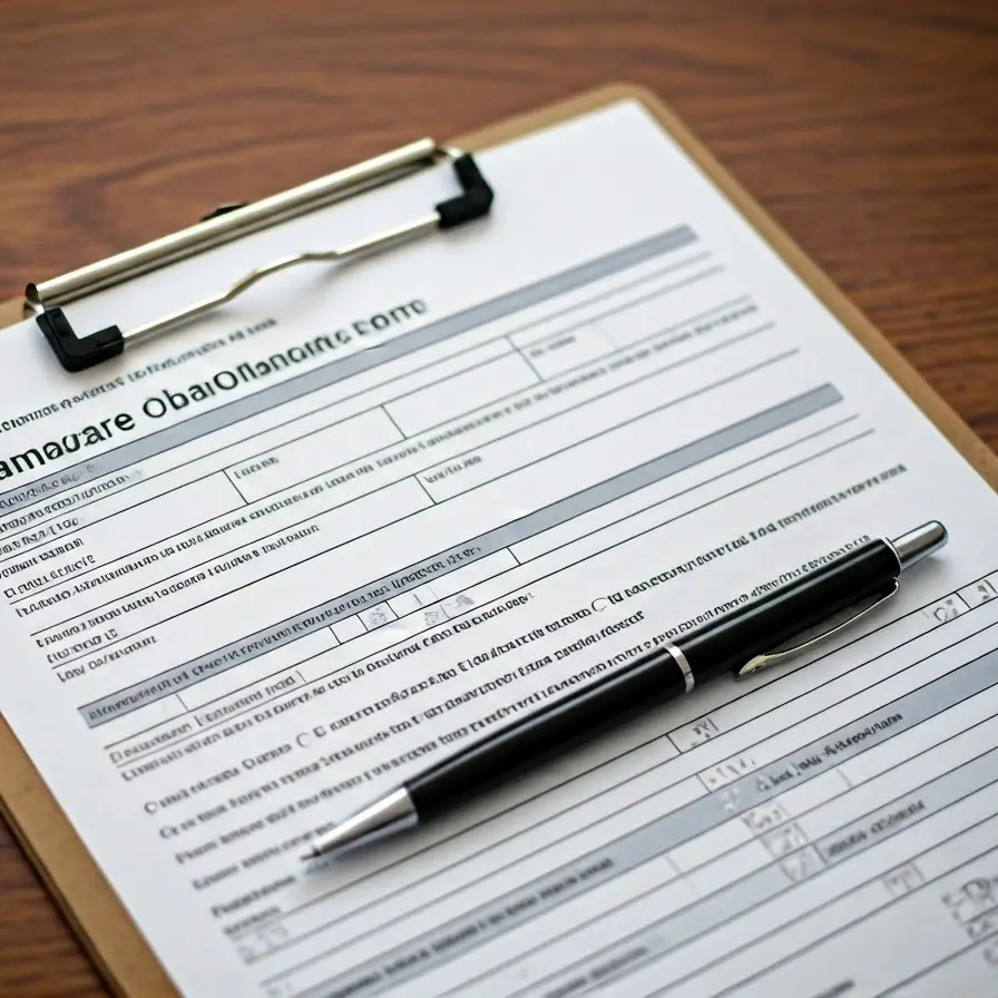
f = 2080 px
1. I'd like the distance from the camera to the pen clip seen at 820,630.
40.6 centimetres
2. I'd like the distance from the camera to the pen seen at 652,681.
38.8 centimetres
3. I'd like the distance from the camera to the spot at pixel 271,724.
38.4 centimetres
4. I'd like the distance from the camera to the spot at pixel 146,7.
48.7 centimetres
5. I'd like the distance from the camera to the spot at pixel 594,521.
41.4 centimetres
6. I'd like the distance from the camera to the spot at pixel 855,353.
44.4 centimetres
